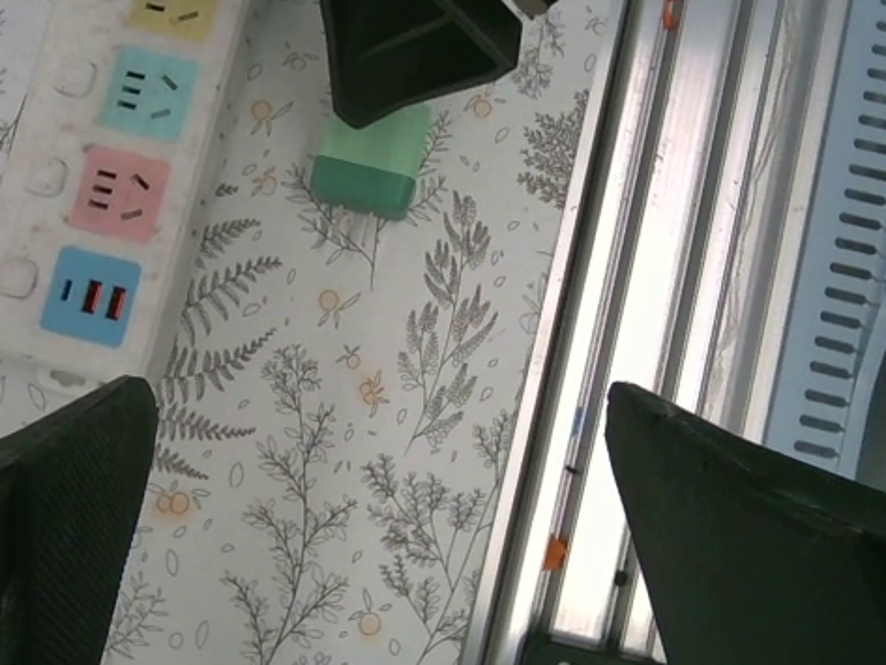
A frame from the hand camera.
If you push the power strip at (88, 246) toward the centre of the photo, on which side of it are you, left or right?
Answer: Left
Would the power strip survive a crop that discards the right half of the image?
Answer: Yes
